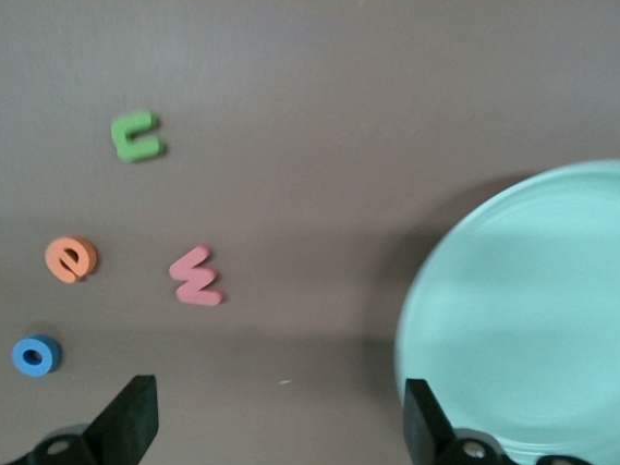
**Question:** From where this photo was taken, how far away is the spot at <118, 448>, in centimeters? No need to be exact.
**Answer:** 12cm, roughly.

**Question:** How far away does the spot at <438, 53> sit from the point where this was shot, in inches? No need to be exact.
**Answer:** Estimated at 9in.

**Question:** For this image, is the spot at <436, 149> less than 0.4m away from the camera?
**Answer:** Yes.

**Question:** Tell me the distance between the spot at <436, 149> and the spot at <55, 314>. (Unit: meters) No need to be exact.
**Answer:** Close to 0.25m.

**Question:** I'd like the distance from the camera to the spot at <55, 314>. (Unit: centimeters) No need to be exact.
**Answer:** Looks like 26cm.

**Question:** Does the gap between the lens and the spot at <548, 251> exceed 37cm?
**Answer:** No.

